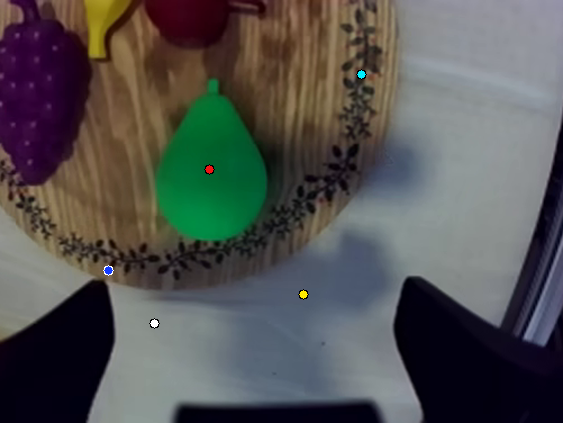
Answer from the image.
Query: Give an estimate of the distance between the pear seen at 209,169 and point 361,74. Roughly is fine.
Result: 11 centimeters
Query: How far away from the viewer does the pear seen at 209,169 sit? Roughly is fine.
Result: 24 centimeters
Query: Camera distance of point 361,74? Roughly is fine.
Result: 26 centimeters
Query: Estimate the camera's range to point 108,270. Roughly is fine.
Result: 31 centimeters
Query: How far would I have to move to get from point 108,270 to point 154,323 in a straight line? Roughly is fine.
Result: 6 centimeters
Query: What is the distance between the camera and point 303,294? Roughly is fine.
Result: 32 centimeters
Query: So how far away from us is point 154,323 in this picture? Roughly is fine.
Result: 34 centimeters
